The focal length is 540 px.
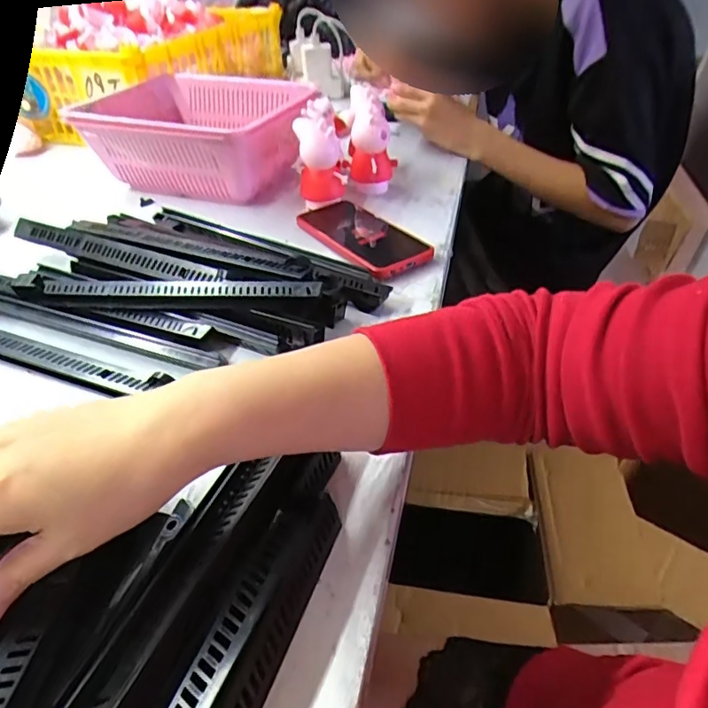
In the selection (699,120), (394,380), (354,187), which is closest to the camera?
(394,380)

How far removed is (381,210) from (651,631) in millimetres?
653

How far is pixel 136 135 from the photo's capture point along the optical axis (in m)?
0.606

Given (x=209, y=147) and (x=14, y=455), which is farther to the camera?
(x=209, y=147)

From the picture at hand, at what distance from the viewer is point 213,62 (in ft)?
2.800

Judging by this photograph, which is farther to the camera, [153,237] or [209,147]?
[209,147]

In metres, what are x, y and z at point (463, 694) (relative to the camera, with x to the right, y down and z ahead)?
(0.087, 0.270, 0.427)

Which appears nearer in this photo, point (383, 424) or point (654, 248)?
point (383, 424)

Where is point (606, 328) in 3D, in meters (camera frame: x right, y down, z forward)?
(0.133, -0.014, 0.284)

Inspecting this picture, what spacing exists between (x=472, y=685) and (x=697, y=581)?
18.45 inches

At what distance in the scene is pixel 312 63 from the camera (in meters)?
0.922

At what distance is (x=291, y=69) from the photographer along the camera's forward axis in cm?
96.9

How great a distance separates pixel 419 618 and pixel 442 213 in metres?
0.492

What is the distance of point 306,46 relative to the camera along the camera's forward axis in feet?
2.969

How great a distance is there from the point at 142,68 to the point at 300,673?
75.8 centimetres

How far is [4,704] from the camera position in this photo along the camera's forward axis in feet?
0.767

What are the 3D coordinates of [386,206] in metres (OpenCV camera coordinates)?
(0.040, -0.179, 0.657)

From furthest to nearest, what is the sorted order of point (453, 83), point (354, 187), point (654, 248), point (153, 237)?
point (654, 248) → point (453, 83) → point (354, 187) → point (153, 237)

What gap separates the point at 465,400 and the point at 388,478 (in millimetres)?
79

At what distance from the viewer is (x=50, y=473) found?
22.8cm

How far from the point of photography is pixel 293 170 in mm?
690

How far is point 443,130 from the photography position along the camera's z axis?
0.735 metres

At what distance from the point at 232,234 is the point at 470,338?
35.7 cm
